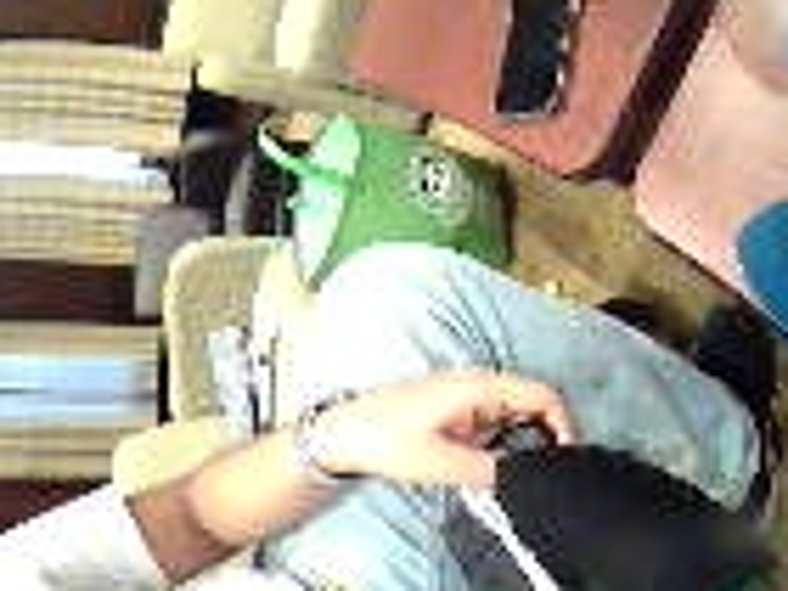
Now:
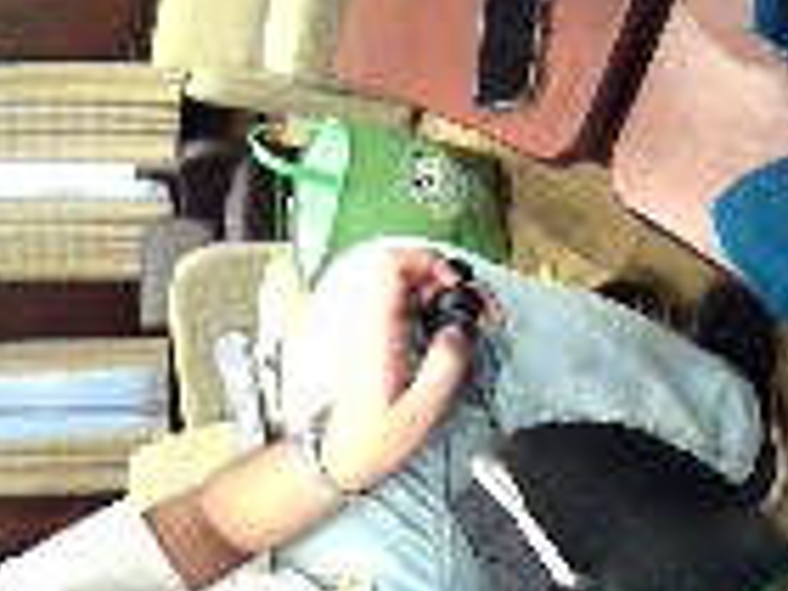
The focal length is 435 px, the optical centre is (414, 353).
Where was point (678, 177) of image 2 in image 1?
[700, 202]
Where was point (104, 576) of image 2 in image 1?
[83, 564]
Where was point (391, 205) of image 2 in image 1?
[396, 208]
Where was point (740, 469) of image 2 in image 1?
[734, 496]
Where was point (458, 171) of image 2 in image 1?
[464, 177]
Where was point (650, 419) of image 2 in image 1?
[648, 445]
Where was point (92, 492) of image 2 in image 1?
[75, 478]
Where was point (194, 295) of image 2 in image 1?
[189, 286]
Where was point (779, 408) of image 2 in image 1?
[775, 435]
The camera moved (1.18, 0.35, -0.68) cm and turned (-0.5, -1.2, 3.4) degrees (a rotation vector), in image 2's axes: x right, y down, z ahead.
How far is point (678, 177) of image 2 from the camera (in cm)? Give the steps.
Same point in image 1: (700, 202)
Lens distortion: too large to triangulate
Depth by eye ~ 22.0 cm
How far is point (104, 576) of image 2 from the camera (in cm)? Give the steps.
Same point in image 1: (83, 564)
Lens distortion: too large to triangulate
Depth by eye ~ 31.7 cm
